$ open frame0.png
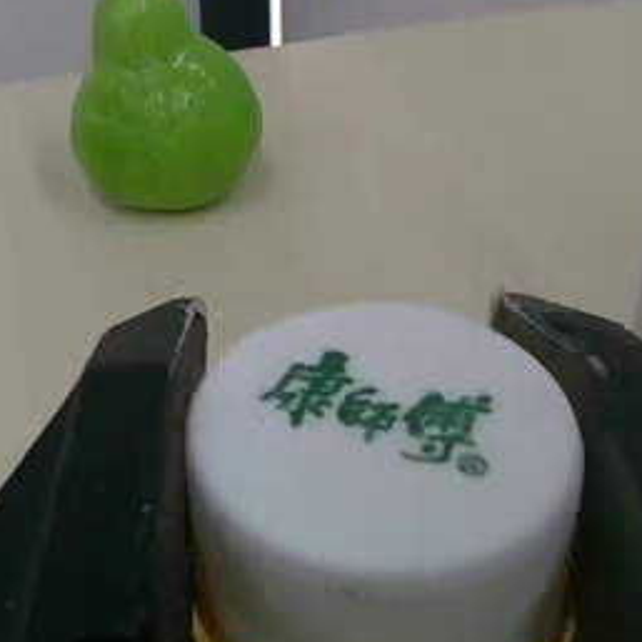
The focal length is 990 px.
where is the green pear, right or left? left
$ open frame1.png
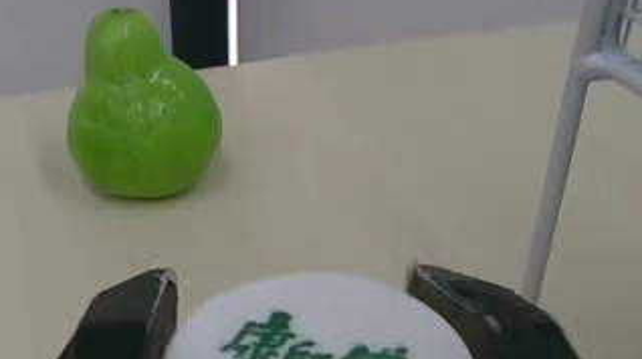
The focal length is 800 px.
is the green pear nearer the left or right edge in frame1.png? left
